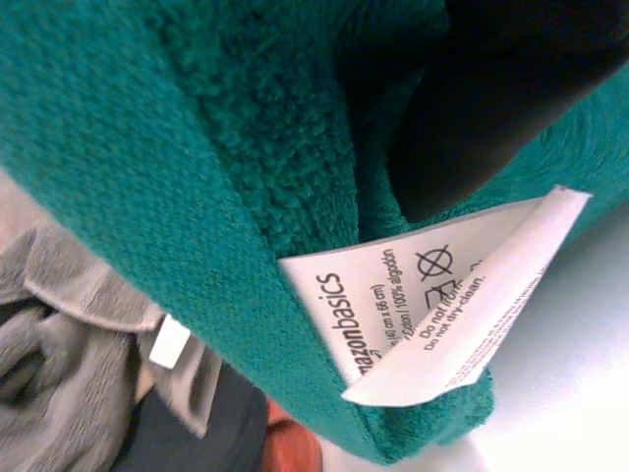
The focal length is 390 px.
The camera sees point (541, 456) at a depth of 19.9cm.
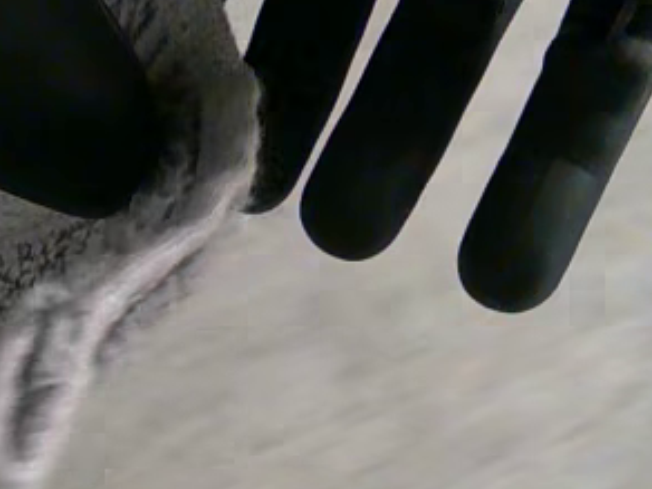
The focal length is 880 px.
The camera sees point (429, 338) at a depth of 62.4cm.
